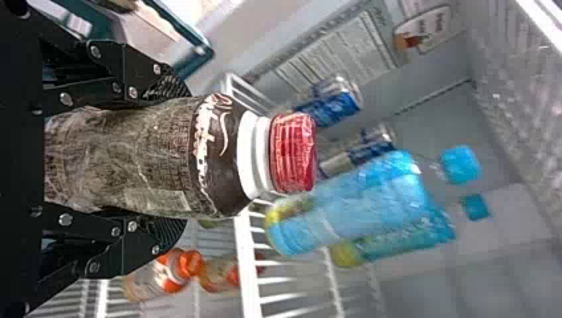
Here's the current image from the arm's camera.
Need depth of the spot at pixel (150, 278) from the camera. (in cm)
It's about 39.4 centimeters away.
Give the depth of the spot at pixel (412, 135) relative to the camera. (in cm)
Approximately 54.7 centimeters.
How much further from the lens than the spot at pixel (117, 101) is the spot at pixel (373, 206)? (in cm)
I'd say 13.2 centimeters.
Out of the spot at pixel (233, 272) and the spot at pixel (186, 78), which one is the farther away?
The spot at pixel (233, 272), I'd say.
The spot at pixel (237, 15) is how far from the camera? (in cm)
Roughly 32.8 centimeters from the viewpoint.
